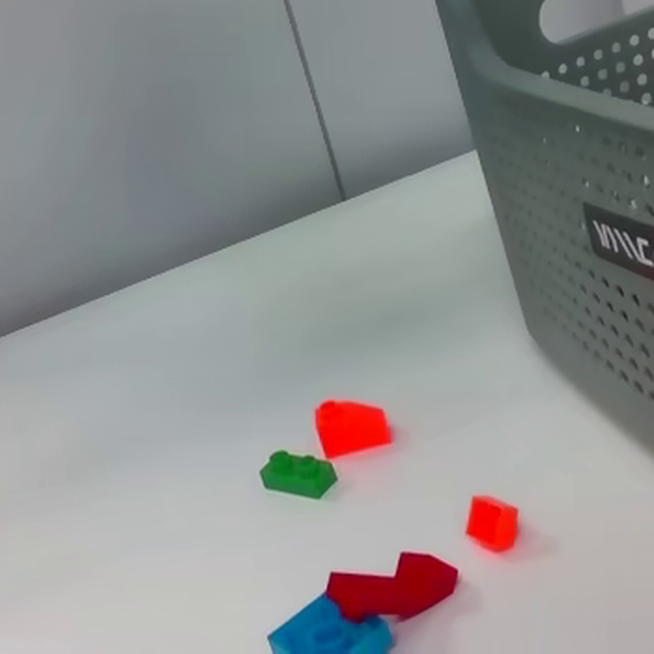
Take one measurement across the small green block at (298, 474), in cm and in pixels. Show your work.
Actual size ~ 3.4 cm
Edge pixels: (265, 468), (334, 481)
Size in pixels = sqrt((334 - 265)**2 + (481 - 468)**2) = 70 px
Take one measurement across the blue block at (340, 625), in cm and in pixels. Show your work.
Actual size ~ 3.8 cm
Edge pixels: (284, 625), (387, 625)
Size in pixels = 387 - 284 = 103 px
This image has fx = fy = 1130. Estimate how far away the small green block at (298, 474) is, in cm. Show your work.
Depth = focal length * actual size / size in pixels = 1130 * 3.4 / 70 = 54.9 cm
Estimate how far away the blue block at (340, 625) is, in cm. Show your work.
Depth = focal length * actual size / size in pixels = 1130 * 3.8 / 103 = 41.7 cm
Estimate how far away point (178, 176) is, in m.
0.841
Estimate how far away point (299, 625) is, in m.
0.415
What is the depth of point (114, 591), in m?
0.491
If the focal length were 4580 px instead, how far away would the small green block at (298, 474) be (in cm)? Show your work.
Depth = focal length * actual size / size in pixels = 4580 * 3.4 / 70 = 222.5 cm
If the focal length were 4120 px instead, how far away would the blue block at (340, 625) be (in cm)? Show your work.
Depth = focal length * actual size / size in pixels = 4120 * 3.8 / 103 = 152.0 cm
